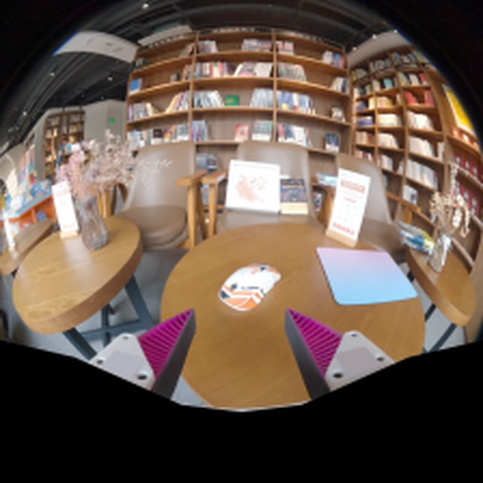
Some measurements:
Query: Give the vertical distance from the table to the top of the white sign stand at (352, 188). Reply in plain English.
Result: It reaches 19.8 centimeters.
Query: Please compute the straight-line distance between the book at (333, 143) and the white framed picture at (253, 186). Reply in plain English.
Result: That's roughly 141.0 centimeters.
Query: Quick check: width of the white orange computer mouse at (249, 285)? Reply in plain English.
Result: Around 6.3 centimeters, I'd say.
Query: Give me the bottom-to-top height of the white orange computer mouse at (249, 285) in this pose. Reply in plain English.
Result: I'd say 3.4 centimeters.
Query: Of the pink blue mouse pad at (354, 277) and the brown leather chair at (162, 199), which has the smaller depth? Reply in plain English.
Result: The pink blue mouse pad is nearer the lens.
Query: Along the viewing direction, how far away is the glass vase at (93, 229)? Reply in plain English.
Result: I'd say 39.6 centimeters.
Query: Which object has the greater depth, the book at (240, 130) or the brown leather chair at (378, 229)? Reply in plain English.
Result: The book, by depth.
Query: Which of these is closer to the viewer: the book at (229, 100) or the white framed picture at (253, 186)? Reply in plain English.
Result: I'd say the white framed picture.
